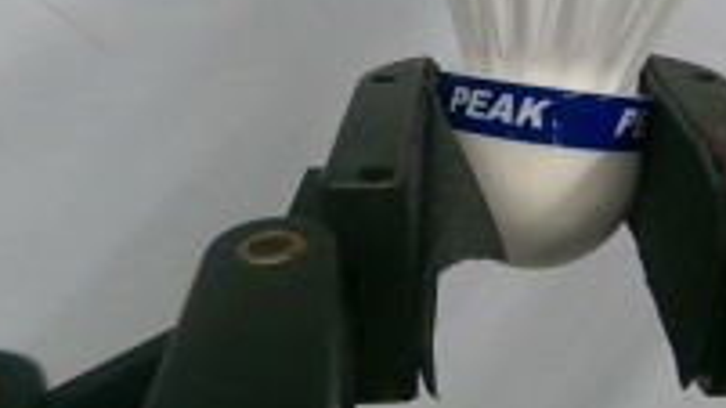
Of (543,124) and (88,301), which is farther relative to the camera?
(88,301)

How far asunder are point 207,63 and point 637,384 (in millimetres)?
120

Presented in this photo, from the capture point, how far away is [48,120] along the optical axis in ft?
0.60

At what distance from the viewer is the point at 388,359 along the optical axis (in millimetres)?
87

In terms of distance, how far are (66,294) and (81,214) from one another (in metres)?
0.02

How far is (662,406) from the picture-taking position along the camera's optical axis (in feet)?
0.55

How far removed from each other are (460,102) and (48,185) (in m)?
0.11

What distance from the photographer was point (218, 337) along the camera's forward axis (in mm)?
68

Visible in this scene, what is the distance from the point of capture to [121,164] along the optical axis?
18.0cm

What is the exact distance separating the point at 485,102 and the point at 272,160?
0.302ft

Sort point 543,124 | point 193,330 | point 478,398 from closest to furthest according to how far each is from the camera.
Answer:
point 193,330 → point 543,124 → point 478,398

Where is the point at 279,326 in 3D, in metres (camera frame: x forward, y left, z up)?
(0.069, 0.007, -0.010)

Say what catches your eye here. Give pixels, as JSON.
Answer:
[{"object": "blue band", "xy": [547, 117]}]

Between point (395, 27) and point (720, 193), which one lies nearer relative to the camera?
point (720, 193)

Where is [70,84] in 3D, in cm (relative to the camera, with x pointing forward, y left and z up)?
(18.3, 6.3, 2.6)

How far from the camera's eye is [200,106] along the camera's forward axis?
0.18 metres

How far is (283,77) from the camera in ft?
0.60

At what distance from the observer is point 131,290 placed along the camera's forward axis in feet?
0.58
